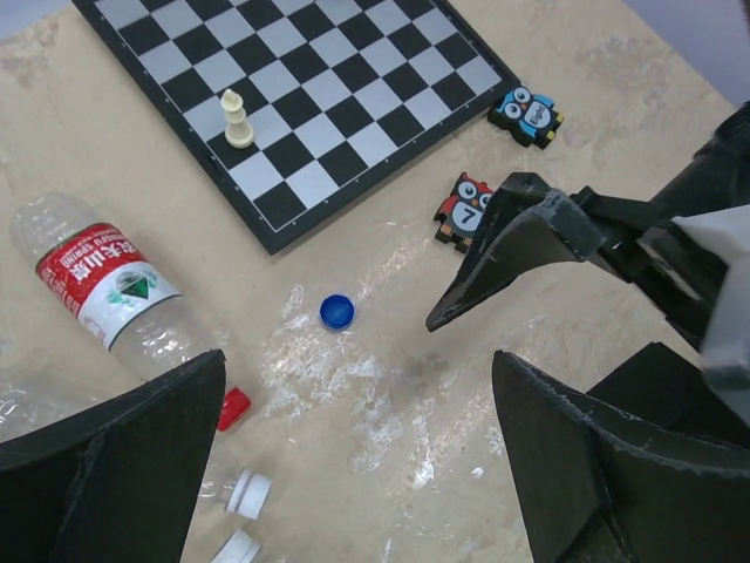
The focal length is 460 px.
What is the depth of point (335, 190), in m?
0.417
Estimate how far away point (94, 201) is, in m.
0.404
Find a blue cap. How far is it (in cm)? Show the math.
Pixel: (336, 307)
Opposite edges: (332, 329), (341, 296)
Apparent span = sqrt((341 - 332)**2 + (329 - 296)**2) = 34 px
Actual span ~ 3.0 cm
Depth = focal length * actual span / apparent span = 460 * 3.0 / 34 = 40.6 cm
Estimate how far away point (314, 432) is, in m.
0.384
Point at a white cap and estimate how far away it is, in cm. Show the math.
Pixel: (251, 489)
Opposite edges: (235, 489), (264, 501)
Apparent span = sqrt((264 - 235)**2 + (501 - 489)**2) = 31 px
Actual span ~ 2.3 cm
Depth = focal length * actual span / apparent span = 460 * 2.3 / 31 = 34.1 cm
